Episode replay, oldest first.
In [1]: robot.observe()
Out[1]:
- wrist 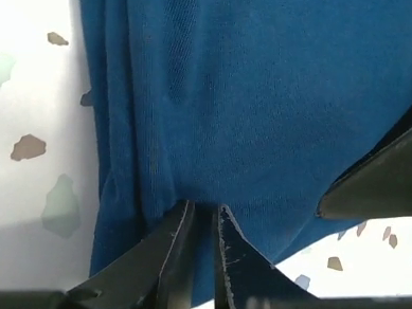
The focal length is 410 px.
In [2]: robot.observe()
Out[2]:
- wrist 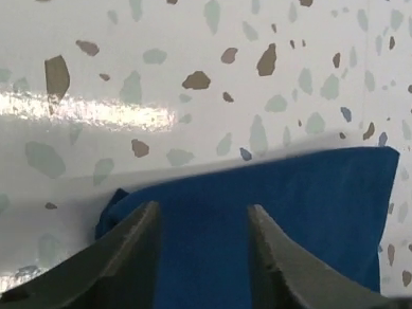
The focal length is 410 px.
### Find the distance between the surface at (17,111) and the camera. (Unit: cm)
18 centimetres

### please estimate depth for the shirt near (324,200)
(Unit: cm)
28 centimetres

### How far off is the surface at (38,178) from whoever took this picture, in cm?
19 centimetres

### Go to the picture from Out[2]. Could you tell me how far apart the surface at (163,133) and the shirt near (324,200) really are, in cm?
13 centimetres

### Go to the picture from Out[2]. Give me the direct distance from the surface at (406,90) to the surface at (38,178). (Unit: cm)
32 centimetres

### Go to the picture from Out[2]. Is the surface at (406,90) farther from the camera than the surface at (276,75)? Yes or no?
yes

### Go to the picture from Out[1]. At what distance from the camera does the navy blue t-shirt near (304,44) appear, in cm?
16 centimetres

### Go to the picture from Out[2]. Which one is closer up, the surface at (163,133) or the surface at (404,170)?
the surface at (163,133)

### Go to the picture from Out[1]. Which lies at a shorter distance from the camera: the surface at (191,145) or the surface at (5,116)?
the surface at (5,116)

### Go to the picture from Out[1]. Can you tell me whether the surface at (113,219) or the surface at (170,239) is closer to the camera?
the surface at (170,239)

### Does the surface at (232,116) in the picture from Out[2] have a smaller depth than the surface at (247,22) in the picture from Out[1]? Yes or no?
no

